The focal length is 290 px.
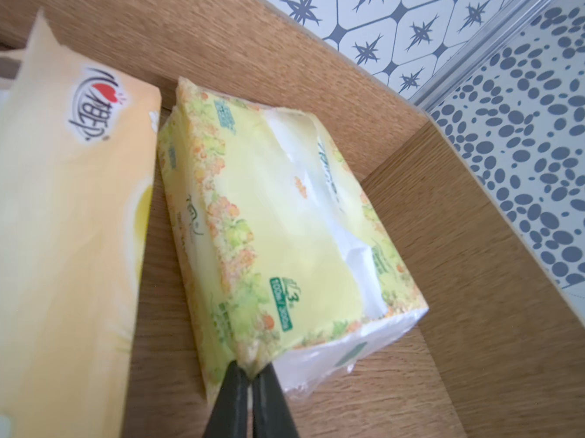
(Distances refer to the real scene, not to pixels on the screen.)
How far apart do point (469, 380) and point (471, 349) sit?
17mm

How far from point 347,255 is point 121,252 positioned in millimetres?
88

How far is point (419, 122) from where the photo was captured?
24.6 cm

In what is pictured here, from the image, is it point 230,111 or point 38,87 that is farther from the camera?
point 230,111

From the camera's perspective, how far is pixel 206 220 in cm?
10.2

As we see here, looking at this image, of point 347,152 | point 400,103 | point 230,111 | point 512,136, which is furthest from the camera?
point 512,136

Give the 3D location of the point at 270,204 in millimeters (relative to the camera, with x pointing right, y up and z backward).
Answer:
(-10, 6, -117)

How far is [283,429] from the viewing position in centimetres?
6.7

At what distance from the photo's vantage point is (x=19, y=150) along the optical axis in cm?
6.4

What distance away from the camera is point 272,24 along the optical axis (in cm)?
15.6

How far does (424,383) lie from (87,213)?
8.09 inches

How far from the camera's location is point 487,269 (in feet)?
0.659

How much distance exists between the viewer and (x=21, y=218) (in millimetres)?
60

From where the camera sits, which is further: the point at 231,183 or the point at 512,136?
the point at 512,136

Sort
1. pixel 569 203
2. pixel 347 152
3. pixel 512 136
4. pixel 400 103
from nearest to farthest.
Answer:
pixel 400 103 → pixel 347 152 → pixel 569 203 → pixel 512 136

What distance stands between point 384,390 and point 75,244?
166 millimetres

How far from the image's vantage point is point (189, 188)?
0.113 m

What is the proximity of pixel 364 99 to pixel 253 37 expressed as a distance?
0.091m

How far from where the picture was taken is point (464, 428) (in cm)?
19.5

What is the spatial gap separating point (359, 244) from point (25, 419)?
0.121 metres

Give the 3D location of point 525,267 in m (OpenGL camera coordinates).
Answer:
(0.129, -0.025, -0.188)

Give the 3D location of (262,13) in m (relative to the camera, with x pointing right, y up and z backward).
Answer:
(-0.017, 0.101, -0.150)
